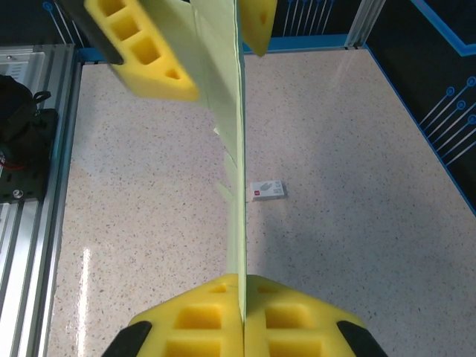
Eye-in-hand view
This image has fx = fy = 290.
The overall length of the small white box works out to 5.6 cm.
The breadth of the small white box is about 3.4 cm.
